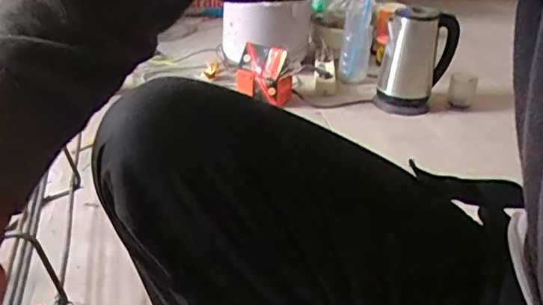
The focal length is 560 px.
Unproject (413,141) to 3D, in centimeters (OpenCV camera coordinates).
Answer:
(34.5, -2.6, 136.7)

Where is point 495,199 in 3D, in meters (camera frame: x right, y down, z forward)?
(0.179, 0.037, 0.448)

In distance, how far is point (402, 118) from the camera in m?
1.440

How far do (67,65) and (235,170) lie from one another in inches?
6.36

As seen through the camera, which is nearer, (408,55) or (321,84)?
(408,55)

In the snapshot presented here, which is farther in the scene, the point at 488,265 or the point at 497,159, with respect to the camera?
the point at 497,159

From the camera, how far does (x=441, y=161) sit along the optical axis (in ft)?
4.252

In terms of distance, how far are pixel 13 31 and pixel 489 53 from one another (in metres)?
1.368

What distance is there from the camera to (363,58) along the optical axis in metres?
1.569

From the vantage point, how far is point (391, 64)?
140.5cm

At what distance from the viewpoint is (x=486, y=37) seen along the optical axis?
1413 millimetres

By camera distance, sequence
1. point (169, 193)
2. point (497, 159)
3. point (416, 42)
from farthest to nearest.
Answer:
point (416, 42) > point (497, 159) > point (169, 193)

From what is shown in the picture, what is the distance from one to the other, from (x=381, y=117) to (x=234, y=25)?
47.9cm

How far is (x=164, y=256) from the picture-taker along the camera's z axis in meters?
0.372

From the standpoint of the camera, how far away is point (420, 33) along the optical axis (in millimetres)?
1346

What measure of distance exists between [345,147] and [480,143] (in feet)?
3.125

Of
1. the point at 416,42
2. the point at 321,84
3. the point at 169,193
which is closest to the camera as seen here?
the point at 169,193

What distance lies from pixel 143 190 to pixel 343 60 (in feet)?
4.344

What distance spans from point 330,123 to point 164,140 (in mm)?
1089

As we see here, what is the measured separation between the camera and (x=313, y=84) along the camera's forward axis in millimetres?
1585

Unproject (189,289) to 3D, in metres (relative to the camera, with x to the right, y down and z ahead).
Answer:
(-0.057, 0.095, 0.389)

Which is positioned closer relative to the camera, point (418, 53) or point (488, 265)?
point (488, 265)

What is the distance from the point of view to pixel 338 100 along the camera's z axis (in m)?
1.499
